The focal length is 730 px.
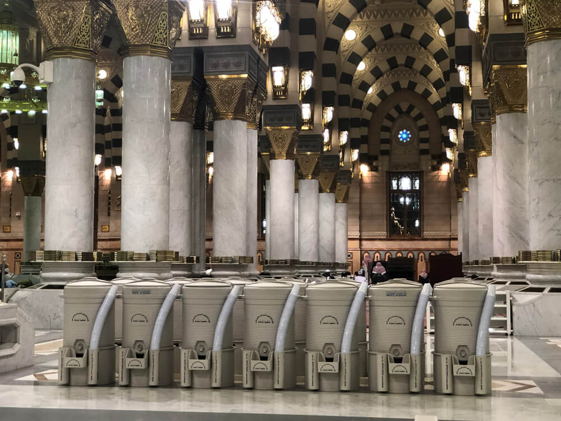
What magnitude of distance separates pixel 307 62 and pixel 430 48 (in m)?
13.0

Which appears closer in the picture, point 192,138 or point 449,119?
point 192,138

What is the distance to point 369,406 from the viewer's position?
4.96m

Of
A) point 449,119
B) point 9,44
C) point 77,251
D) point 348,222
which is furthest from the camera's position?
point 348,222

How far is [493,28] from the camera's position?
1462 centimetres

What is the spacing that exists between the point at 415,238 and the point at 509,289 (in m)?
26.5

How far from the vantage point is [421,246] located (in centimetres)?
3928

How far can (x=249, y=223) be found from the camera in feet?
53.6

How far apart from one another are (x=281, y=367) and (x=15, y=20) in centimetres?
1327

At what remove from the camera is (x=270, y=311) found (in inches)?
227

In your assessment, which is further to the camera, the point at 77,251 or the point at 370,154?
the point at 370,154

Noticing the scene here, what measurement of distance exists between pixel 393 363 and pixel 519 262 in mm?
6873

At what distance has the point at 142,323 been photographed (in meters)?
5.92

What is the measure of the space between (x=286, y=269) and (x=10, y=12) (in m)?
9.48

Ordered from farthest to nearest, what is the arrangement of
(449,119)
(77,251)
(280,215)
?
(449,119) → (280,215) → (77,251)

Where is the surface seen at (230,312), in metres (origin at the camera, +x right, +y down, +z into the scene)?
(-0.41, 0.83, 5.88)

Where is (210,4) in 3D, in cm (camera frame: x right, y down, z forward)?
(-141, -418, 1471)

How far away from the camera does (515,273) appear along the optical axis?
48.0ft

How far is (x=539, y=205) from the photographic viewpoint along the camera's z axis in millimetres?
10891

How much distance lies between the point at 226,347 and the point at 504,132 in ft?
36.5

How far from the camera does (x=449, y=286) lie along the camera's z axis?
5648mm

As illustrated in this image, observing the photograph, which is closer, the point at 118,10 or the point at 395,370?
the point at 395,370

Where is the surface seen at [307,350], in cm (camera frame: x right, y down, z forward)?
(21, 110, 569)
